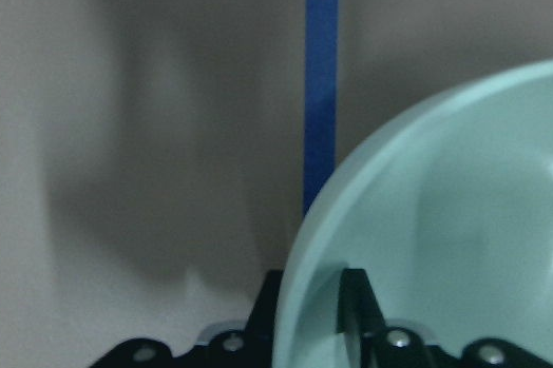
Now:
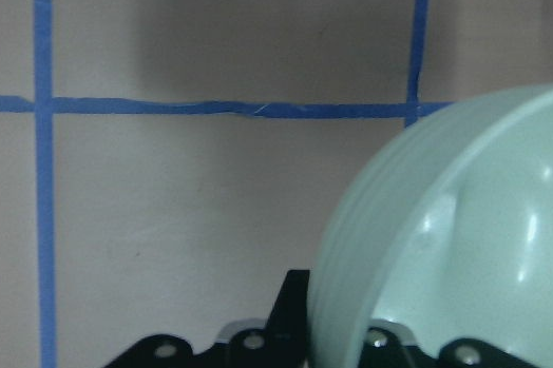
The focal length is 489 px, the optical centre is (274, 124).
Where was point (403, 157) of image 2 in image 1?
moved
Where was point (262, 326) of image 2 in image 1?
on the gripper
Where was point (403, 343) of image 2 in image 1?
on the gripper
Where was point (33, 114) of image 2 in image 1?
out of view
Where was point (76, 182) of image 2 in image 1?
out of view
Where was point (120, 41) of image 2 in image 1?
out of view
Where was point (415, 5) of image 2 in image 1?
out of view
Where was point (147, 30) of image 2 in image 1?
out of view
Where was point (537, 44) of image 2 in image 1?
out of view
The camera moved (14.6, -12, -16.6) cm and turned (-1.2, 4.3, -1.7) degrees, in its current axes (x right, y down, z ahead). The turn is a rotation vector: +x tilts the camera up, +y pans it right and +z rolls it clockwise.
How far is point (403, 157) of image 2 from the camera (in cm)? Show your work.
Match in image 1: it moved, so can't triangulate
Depth ~ 12.3 cm
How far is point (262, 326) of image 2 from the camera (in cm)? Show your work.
Match in image 1: it moves with the camera, so can't triangulate
Depth ~ 12.2 cm
